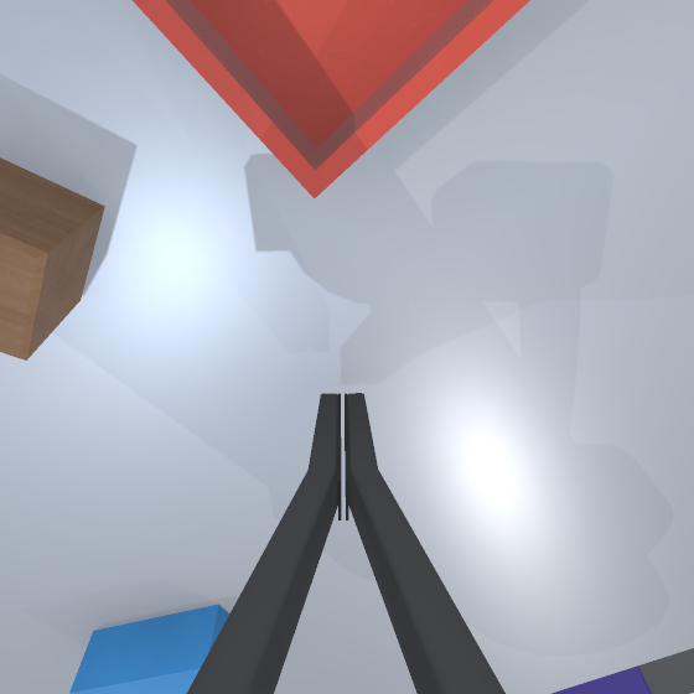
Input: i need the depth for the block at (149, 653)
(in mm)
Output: Approx. 212mm.
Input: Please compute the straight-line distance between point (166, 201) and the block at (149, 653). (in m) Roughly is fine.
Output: Approx. 0.22m.
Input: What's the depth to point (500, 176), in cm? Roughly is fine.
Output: Approx. 10cm.
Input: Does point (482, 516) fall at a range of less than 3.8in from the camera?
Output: No.
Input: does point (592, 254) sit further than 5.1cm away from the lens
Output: Yes.
